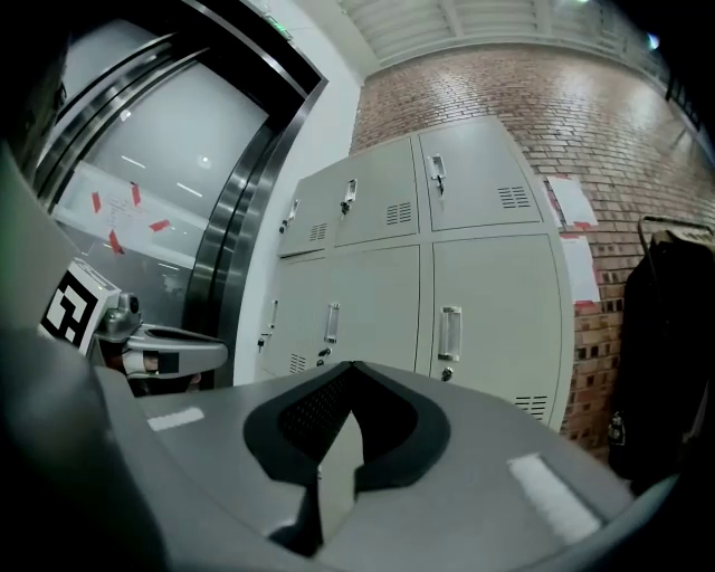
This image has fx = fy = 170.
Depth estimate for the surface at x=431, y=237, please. approx. 37 centimetres
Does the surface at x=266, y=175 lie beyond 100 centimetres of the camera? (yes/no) no
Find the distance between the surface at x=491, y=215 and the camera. approx. 30 centimetres
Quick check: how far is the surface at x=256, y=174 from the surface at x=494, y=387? approx. 117 centimetres
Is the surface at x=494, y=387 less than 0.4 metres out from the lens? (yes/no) yes
